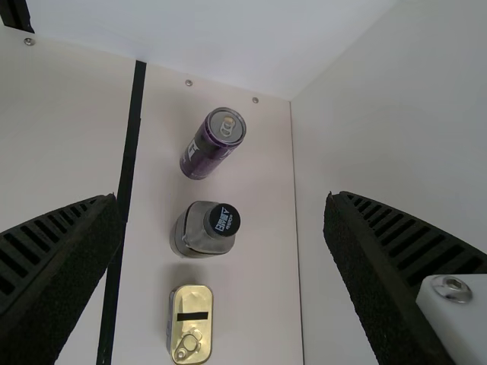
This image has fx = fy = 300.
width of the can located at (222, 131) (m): 0.053
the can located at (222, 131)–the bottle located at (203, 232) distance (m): 0.132
